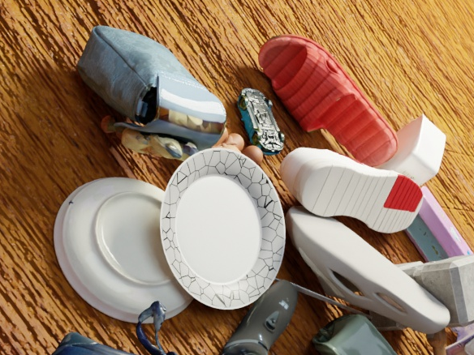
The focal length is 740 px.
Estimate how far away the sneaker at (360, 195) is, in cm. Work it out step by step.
Opposite edges: (279, 169), (417, 213)
True size across the view ≈ 20.5 cm
Size in pixels = √((417 - 279)² + (213 - 169)²) = 145 px
Distance from the camera = focal length × true size / size in pixels = 740 × 20.5 / 145 = 104.6 cm
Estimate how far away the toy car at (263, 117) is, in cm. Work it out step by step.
Opposite edges: (247, 87), (272, 155)
True size across the view ≈ 10.0 cm
Size in pixels = √((272 - 247)² + (155 - 87)²) = 72 px
Distance from the camera = focal length × true size / size in pixels = 740 × 10.0 / 72 = 102.8 cm
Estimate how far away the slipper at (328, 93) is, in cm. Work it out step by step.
Opposite edges: (273, 38), (378, 166)
True size across the view ≈ 24.0 cm
Size in pixels = √((378 - 273)² + (166 - 38)²) = 166 px
Distance from the camera = focal length × true size / size in pixels = 740 × 24.0 / 166 = 107.0 cm
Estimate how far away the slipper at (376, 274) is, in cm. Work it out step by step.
Opposite edges: (288, 211), (443, 330)
True size across the view ≈ 25.2 cm
Size in pixels = √((443 - 288)² + (330 - 211)²) = 195 px
Distance from the camera = focal length × true size / size in pixels = 740 × 25.2 / 195 = 95.6 cm
